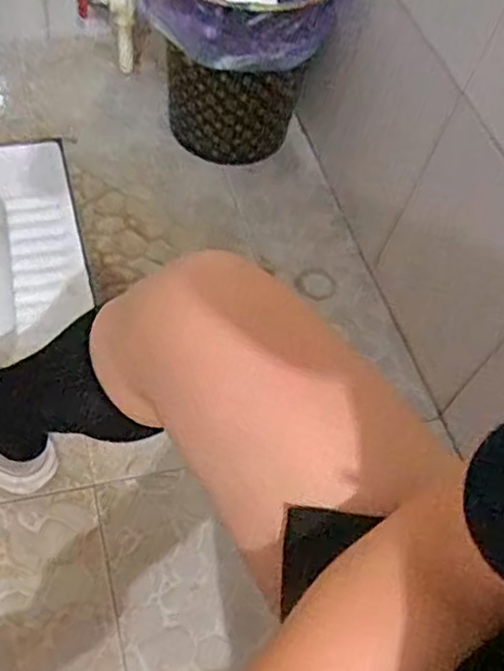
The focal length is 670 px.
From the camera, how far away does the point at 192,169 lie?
1054 millimetres

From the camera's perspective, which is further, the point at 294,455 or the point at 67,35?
the point at 67,35

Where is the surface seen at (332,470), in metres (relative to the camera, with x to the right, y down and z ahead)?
(0.050, 0.086, 0.425)

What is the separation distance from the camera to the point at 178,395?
438 mm

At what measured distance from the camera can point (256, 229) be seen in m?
1.021

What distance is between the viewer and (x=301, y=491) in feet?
1.410

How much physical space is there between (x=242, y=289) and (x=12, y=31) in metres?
0.956

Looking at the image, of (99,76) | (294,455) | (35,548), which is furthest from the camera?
(99,76)

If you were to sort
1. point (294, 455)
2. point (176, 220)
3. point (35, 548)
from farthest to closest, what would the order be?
1. point (176, 220)
2. point (35, 548)
3. point (294, 455)

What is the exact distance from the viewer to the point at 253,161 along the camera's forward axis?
3.548 feet

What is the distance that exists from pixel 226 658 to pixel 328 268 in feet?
1.809

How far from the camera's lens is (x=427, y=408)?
89.1 cm

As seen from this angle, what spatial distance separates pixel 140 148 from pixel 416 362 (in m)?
0.548

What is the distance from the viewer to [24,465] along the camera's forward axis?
0.727 meters

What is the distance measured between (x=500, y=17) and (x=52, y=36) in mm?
832

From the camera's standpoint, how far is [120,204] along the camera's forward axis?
1.011 metres

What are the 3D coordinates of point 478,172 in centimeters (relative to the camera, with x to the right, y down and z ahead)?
(24.0, -17.3, 75.7)

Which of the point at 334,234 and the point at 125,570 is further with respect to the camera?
the point at 334,234

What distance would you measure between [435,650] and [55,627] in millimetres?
461

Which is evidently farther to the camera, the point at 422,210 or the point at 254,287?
the point at 422,210

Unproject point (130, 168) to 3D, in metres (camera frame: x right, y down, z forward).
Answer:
(-0.193, -0.261, 1.054)

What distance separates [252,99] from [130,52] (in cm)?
31.5

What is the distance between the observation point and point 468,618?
1.146ft
